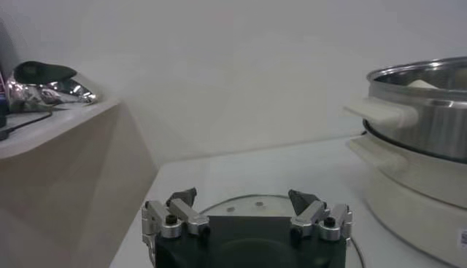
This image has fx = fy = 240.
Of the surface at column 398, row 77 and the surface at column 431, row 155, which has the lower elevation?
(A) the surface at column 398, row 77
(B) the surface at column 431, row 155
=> B
